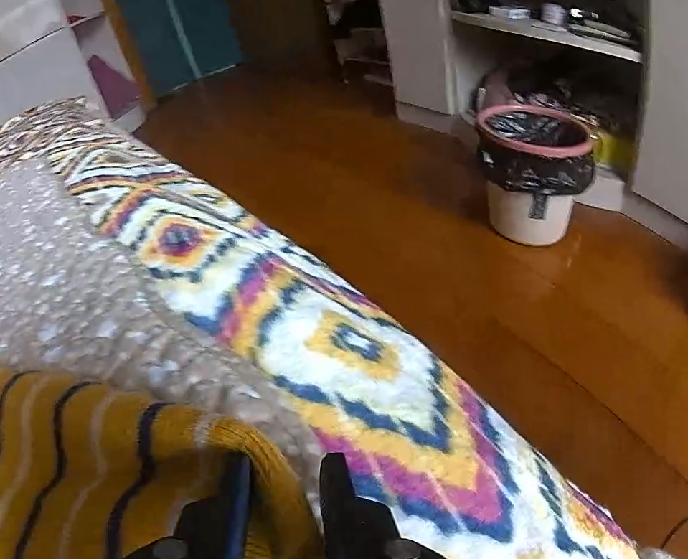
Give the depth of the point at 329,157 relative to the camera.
around 1474mm
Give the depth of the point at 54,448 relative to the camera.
around 128mm
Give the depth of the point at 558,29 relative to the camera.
around 933mm
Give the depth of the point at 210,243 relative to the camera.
around 262mm
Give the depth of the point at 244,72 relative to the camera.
around 2732mm
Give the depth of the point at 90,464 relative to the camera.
around 124mm
